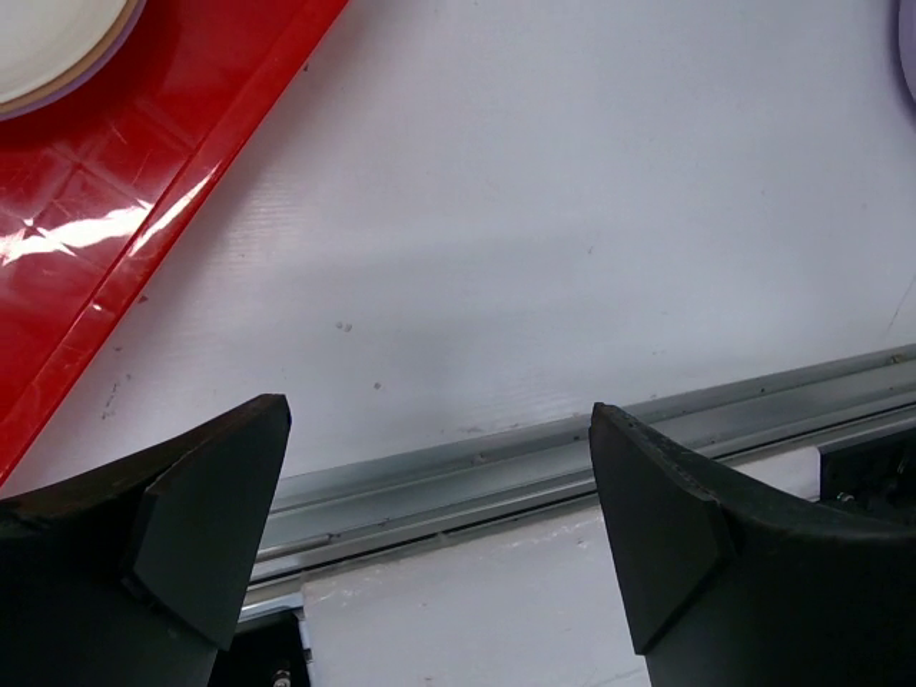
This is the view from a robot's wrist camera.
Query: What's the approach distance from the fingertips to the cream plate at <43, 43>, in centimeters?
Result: approximately 15.2 centimeters
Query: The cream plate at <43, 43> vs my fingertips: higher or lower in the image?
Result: higher
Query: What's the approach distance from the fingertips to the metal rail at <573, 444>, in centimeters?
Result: approximately 11.3 centimeters
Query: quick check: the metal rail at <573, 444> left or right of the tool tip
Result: right
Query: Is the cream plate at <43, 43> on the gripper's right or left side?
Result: left
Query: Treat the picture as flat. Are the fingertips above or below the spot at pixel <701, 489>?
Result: above
